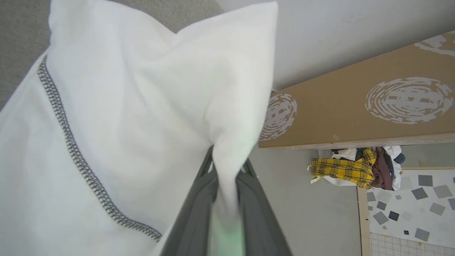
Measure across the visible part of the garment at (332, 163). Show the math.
Physical span ≈ 29.4 cm
Edges: (311, 161), (371, 168)
Span in pixels = √((371 - 311)² + (168 - 161)²) = 60 px
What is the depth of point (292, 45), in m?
0.545
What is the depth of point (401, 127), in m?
0.443
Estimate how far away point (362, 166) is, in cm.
78.2
